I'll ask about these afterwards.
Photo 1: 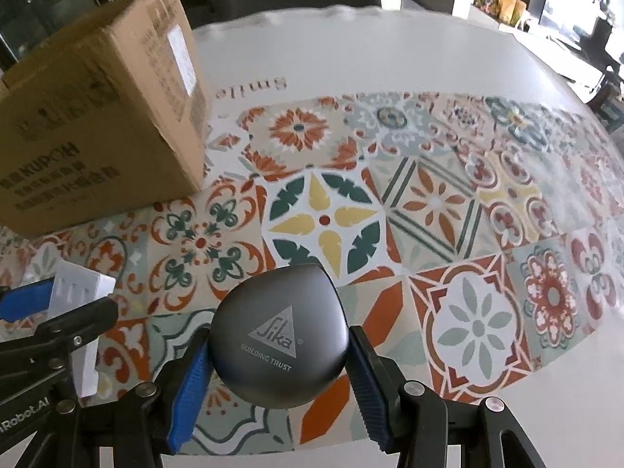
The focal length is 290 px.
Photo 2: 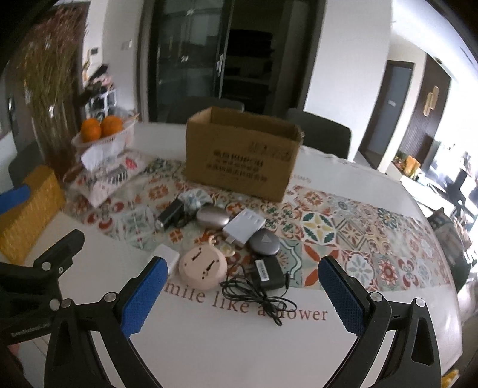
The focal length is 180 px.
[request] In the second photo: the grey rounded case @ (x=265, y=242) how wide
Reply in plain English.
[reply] For the grey rounded case @ (x=265, y=242), the width is 0.053 m.
